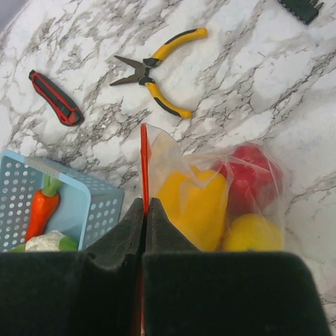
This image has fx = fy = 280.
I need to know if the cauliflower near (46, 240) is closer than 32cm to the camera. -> nope
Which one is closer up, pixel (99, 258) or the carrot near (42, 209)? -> pixel (99, 258)
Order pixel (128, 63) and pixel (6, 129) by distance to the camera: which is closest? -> pixel (128, 63)
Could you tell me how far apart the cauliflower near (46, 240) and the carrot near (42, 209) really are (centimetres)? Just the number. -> 6.7
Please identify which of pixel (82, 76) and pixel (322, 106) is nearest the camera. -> pixel (322, 106)
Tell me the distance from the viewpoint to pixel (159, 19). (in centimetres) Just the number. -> 38.5
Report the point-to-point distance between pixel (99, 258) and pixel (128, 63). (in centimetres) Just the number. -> 37.7
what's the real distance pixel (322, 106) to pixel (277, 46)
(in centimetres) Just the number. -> 8.6
